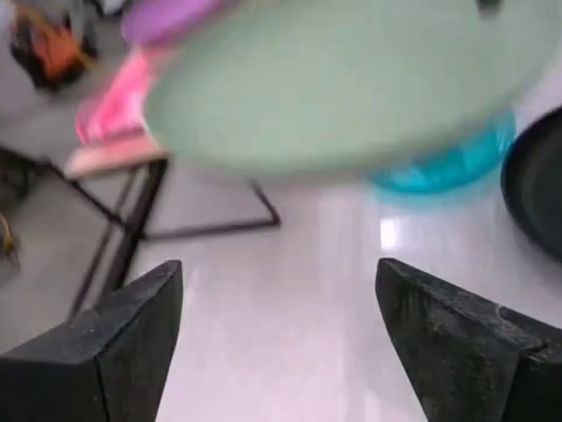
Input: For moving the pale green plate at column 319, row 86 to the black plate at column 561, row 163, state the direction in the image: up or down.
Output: Down
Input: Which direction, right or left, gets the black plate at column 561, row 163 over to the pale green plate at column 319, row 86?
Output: Left
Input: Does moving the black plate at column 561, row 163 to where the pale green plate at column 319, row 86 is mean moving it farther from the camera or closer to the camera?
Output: Closer
